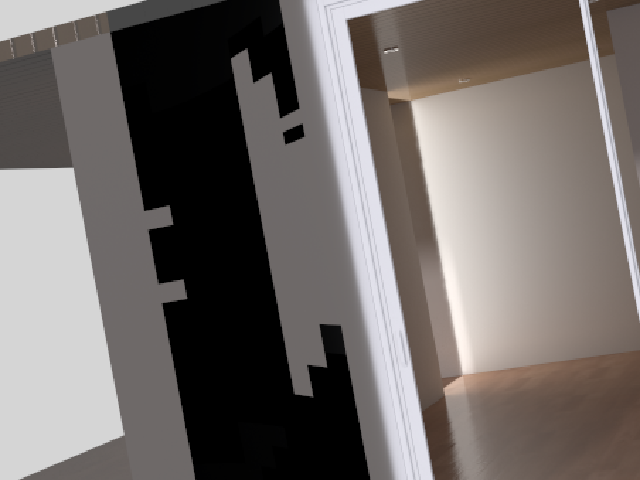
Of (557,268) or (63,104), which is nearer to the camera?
(63,104)

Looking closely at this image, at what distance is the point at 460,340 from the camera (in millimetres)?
12127

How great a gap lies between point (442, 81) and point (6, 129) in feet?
13.1

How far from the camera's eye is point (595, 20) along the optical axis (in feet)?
29.3

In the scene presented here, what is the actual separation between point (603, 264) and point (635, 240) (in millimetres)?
358

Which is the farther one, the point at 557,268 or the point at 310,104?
the point at 557,268

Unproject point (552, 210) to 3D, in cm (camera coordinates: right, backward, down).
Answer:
(217, -1174, -28)

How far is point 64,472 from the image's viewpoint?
1068cm

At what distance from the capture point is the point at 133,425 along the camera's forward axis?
614cm

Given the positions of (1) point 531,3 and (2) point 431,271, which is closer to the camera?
(1) point 531,3

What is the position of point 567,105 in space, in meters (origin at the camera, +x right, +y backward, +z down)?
(2.28, -11.63, -1.24)

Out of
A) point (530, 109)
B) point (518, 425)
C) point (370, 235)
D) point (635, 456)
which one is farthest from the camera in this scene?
point (530, 109)

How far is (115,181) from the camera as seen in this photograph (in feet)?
20.0

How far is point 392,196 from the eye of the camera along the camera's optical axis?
10.6m

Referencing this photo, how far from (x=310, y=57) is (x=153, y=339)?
1559 millimetres

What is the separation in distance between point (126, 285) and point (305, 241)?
960 millimetres

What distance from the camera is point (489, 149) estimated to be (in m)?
11.9

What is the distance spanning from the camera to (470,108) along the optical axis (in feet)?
39.2

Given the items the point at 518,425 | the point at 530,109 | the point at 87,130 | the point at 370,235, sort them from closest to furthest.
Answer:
the point at 370,235
the point at 87,130
the point at 518,425
the point at 530,109

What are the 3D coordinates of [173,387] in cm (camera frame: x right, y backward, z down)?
(-71, -604, 71)

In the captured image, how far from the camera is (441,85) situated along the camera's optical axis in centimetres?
1132

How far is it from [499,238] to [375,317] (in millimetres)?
6442

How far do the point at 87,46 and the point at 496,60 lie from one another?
4.85 meters
